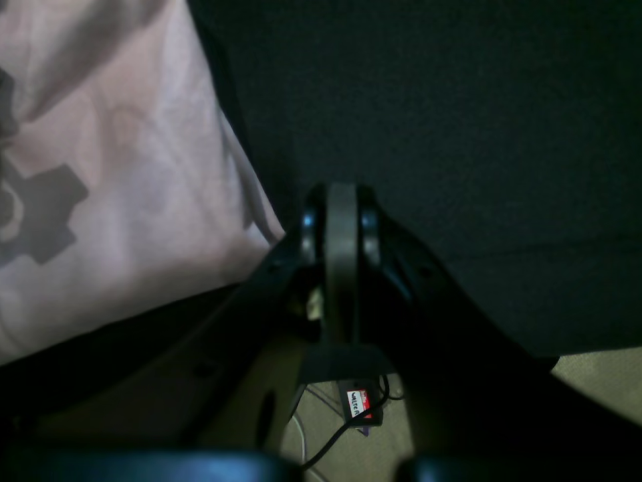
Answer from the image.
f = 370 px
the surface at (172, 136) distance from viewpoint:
204 mm
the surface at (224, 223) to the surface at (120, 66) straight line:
104 mm
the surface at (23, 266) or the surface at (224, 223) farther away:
the surface at (23, 266)
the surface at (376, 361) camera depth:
202 mm
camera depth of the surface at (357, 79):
183 mm
